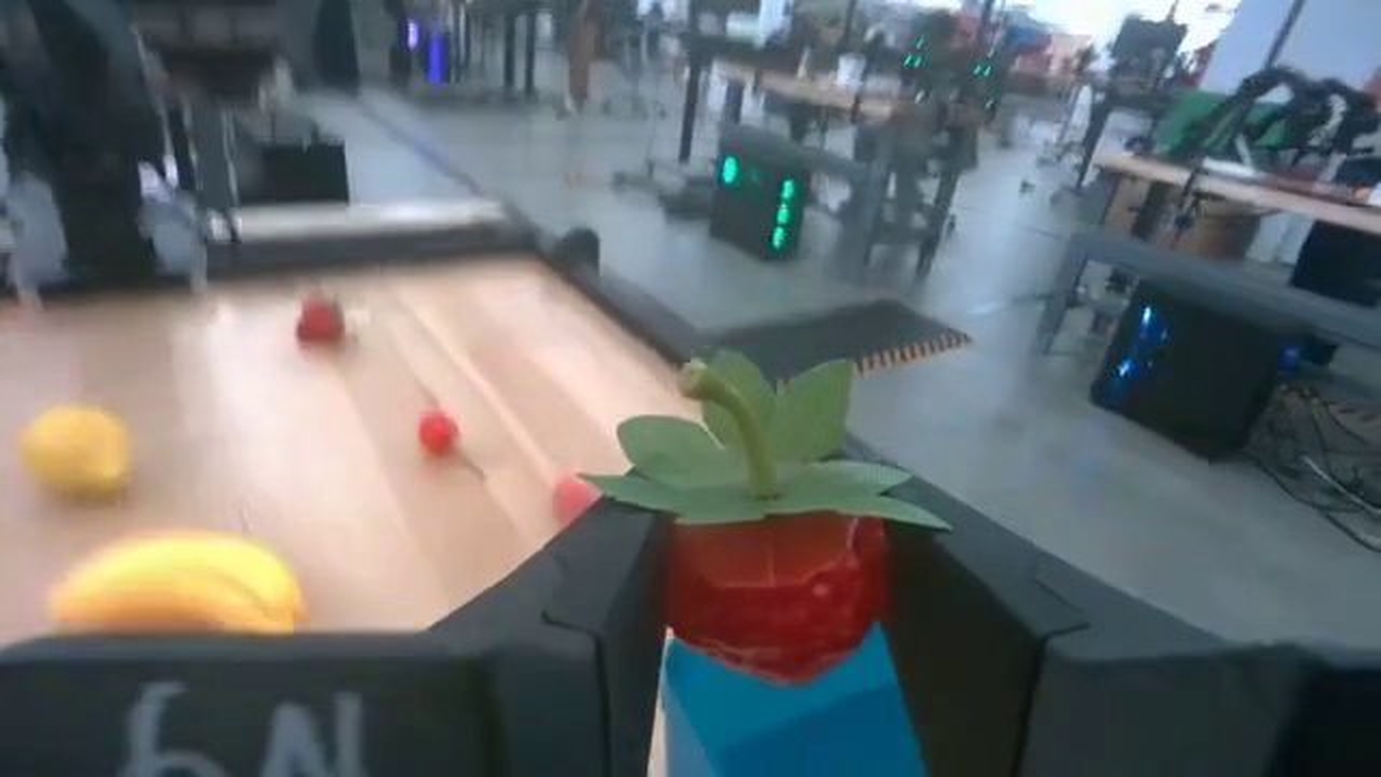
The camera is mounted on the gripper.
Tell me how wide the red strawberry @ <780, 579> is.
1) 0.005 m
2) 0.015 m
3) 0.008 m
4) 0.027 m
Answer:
4
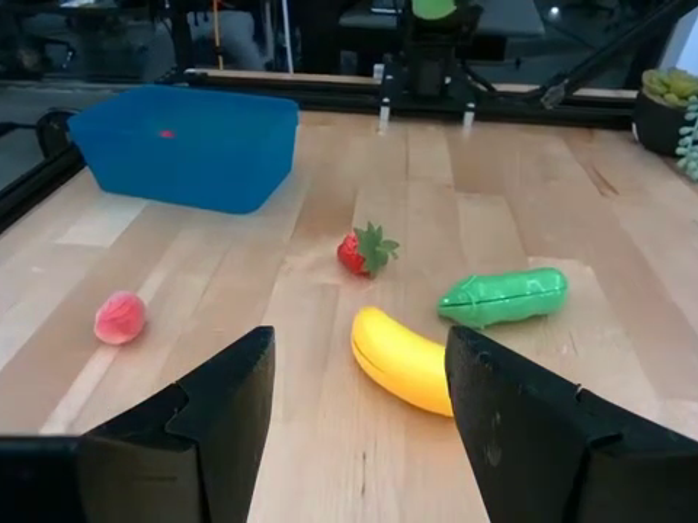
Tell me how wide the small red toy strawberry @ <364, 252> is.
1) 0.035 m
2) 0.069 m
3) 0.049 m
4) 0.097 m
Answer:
1
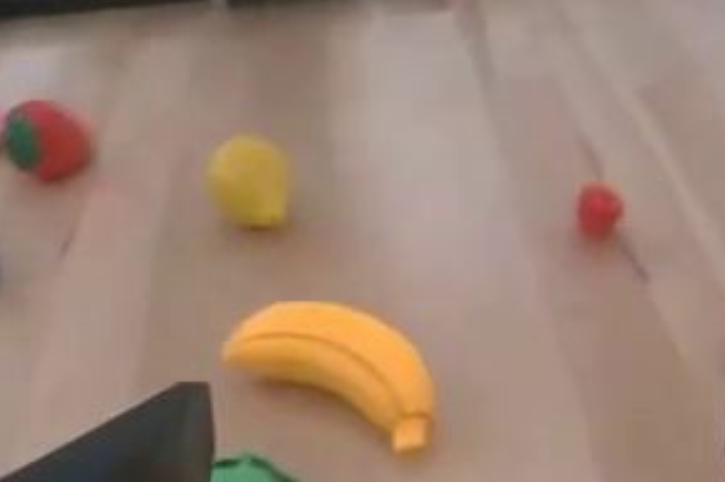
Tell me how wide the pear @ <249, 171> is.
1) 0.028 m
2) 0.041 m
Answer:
2
